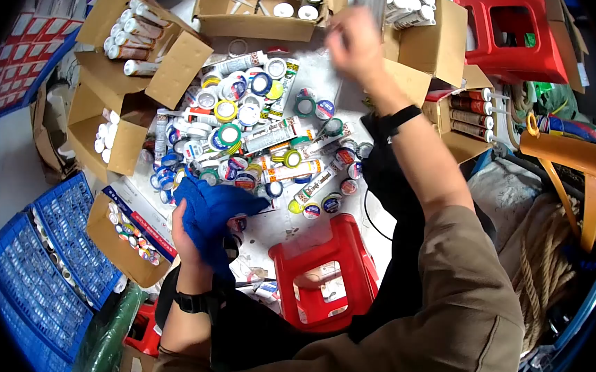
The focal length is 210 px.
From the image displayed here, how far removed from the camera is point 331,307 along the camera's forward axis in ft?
3.216

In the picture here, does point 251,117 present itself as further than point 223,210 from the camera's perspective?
Yes

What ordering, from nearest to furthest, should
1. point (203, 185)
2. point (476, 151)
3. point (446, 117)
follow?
point (203, 185)
point (476, 151)
point (446, 117)

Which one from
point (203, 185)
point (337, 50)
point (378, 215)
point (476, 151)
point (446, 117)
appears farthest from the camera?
point (378, 215)

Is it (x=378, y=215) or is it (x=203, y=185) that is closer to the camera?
(x=203, y=185)

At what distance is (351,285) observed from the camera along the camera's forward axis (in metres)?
0.612

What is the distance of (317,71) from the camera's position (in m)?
0.636

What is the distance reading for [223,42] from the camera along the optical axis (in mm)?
552

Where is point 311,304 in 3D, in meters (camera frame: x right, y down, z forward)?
(0.064, 0.609, 0.972)

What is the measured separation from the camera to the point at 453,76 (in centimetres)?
42.3

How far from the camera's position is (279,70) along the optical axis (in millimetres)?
583

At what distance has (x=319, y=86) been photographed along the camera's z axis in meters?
0.653

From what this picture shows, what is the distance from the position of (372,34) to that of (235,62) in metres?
0.440

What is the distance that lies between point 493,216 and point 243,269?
1.112 meters

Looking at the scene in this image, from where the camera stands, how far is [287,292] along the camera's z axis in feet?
2.287

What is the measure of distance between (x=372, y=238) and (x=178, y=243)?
892 millimetres

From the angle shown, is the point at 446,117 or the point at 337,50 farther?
the point at 446,117

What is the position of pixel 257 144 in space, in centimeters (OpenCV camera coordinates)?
(-12.3, -12.6, 64.2)

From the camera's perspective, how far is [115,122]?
0.445m

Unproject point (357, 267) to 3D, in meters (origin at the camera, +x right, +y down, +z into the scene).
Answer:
(0.202, 0.280, 0.672)

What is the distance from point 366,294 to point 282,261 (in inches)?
14.46

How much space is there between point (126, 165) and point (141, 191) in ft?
1.056

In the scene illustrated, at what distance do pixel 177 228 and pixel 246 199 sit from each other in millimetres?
127
